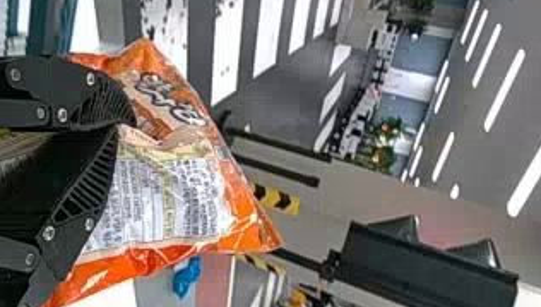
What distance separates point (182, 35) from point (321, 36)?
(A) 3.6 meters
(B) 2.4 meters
(A) 3.6 meters
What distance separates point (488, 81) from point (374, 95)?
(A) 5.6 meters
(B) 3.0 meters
(A) 5.6 meters
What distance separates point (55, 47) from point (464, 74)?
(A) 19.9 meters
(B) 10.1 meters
(B) 10.1 meters
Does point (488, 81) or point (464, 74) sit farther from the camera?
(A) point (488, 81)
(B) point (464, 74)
(B) point (464, 74)
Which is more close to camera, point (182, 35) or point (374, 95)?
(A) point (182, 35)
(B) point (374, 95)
(A) point (182, 35)
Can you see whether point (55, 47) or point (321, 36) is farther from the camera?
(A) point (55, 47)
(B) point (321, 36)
(B) point (321, 36)
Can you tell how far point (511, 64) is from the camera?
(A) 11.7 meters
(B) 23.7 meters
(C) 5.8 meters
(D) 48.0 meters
(C) 5.8 meters
